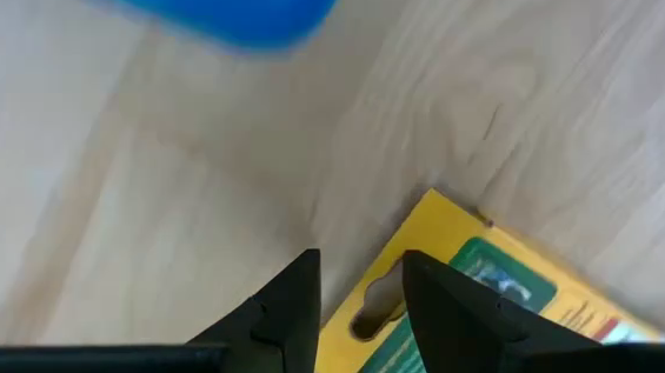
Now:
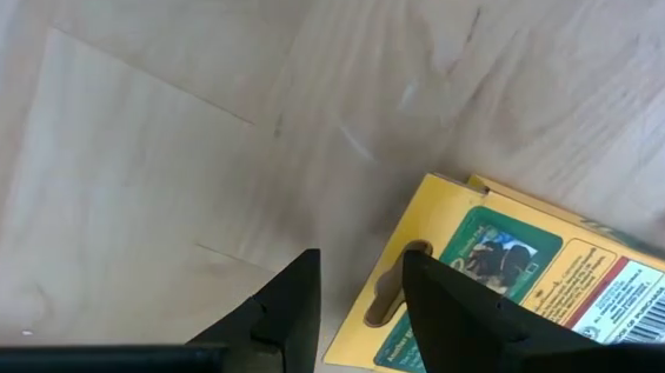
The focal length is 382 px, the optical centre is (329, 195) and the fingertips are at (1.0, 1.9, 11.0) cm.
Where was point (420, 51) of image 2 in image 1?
[444, 140]
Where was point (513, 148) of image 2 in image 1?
[531, 226]
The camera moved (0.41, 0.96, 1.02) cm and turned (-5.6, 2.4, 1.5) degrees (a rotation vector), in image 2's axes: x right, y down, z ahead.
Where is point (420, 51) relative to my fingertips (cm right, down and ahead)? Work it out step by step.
Same point in image 1: (444, 140)
Lens distortion: small
Without the rotation = (444, 140) rotated by (5.6, -2.4, -1.5) degrees = (427, 99)
Shift in y = 99 - 51 = 48 px
Pixels from centre = 99 - 195 = -96 px
Depth = (focal length × move down - pixels from centre × move ahead) / shift = (382 × 0.96 - (-96) × 1.02) / 48 = (366.72 - (-97.92)) / 48 = 464.64 / 48 = 9.7 cm
Right of the camera = (x - centre x) × depth / focal length = (420 - 329) × 9.7 / 382 = 2.3 cm
Down from the camera = (y - centre y) × depth / focal length = (51 - 195) × 9.7 / 382 = -3.7 cm
Offset = (right, down, depth) - fingertips = (2.3, -3.7, 9.7) - (1.0, 1.9, 11.0) = (1.3, -5.6, -1.3) cm
Is that point where the fingertips would close? no
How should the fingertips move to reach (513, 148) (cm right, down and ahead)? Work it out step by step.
Same point in image 1: (531, 226)
Lens distortion: small
Without the rotation = (531, 226) rotated by (5.6, -2.4, -1.5) degrees = (511, 183)
Shift in y = 183 - 148 = 35 px
Pixels from centre = 183 - 195 = -12 px
Depth = (focal length × move down - pixels from centre × move ahead) / shift = (382 × 0.96 - (-12) × 1.02) / 35 = (366.72 - (-12.24)) / 35 = 378.96 / 35 = 10.8 cm
Right of the camera = (x - centre x) × depth / focal length = (513 - 329) × 10.8 / 382 = 5.2 cm
Down from the camera = (y - centre y) × depth / focal length = (148 - 195) × 10.8 / 382 = -1.3 cm
Offset = (right, down, depth) - fingertips = (5.2, -1.3, 10.8) - (1.0, 1.9, 11.0) = (4.2, -3.2, -0.2) cm
Is that point where the fingertips would close? no
